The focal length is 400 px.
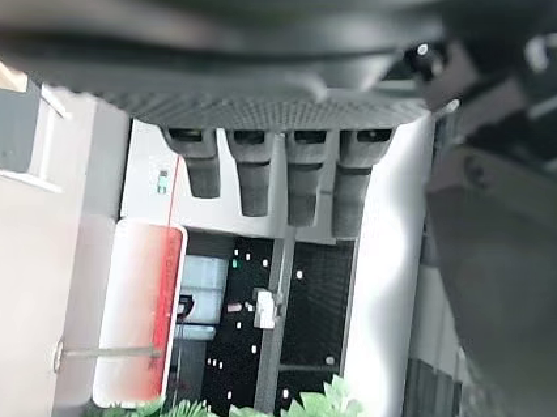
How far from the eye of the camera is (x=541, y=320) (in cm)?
6.4

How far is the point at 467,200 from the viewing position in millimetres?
70

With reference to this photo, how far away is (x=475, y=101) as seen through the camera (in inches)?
2.49

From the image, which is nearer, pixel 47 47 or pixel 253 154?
pixel 47 47

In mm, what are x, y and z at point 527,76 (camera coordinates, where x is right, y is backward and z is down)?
(35, -58, -18)

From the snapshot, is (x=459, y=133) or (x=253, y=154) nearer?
(x=459, y=133)

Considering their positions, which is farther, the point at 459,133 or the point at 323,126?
the point at 323,126

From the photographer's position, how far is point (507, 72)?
0.193 feet

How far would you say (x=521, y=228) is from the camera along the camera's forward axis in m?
0.064

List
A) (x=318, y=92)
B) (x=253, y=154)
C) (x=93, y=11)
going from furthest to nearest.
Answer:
1. (x=253, y=154)
2. (x=318, y=92)
3. (x=93, y=11)

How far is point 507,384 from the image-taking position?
71mm

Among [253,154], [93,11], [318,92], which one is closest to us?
[93,11]

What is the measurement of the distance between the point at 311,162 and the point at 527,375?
111mm

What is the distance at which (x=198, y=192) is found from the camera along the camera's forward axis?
0.481ft

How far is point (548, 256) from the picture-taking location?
0.062 meters

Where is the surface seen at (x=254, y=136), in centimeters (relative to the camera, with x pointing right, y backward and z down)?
(-0.8, -13.8, -2.4)

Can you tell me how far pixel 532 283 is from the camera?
6.5 cm

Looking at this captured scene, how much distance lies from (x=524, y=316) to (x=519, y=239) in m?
0.013

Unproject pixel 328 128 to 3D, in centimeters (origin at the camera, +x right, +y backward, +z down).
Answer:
(1.2, -9.1, -1.8)

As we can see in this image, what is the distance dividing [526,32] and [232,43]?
40 mm

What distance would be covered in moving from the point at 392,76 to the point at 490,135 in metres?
0.018

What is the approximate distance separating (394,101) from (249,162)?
8.7 centimetres
